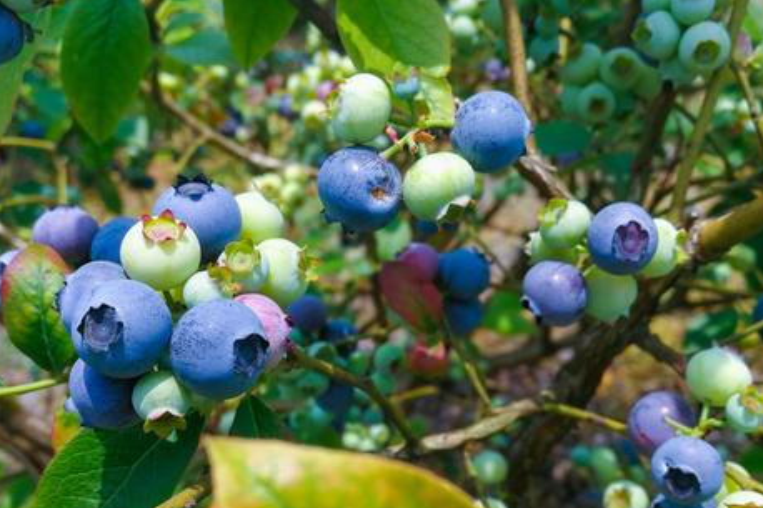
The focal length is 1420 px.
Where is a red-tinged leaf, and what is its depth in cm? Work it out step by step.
Location: (37, 307)
Edges: (27, 247), (47, 368)
Size in the image = √((47 - 27)² + (368 - 247)²) = 123 px
Actual size ≈ 2.1 cm
Depth = focal length × actual size / size in the image = 1420 × 2.1 / 123 = 24.2 cm
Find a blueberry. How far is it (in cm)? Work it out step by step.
Location: (219, 348)
Edges: (199, 393), (240, 303)
Size in the image = √((240 - 199)² + (393 - 303)²) = 99 px
Actual size ≈ 1.5 cm
Depth = focal length × actual size / size in the image = 1420 × 1.5 / 99 = 21.5 cm
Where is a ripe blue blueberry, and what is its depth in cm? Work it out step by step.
Location: (122, 328)
Edges: (89, 363), (157, 293)
Size in the image = √((157 - 89)² + (363 - 293)²) = 98 px
Actual size ≈ 1.5 cm
Depth = focal length × actual size / size in the image = 1420 × 1.5 / 98 = 21.7 cm
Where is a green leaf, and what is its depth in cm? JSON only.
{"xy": [95, 503], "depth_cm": 23.7}
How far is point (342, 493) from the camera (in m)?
0.15
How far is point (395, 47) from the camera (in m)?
0.28
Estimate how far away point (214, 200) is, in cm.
23.1
